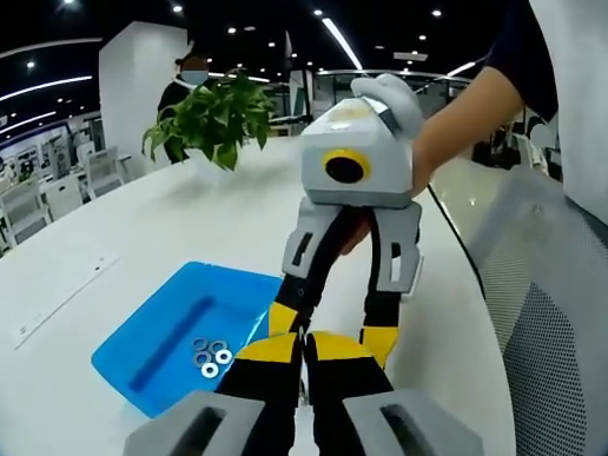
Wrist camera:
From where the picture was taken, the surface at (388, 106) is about 0.129 m away.
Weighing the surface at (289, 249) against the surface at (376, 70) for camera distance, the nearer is the surface at (289, 249).
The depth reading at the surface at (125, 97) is 2.233 m.
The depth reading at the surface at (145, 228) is 0.471 m.
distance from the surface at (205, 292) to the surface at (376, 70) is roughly 6.105 m
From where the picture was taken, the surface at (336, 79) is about 5.225 m away.
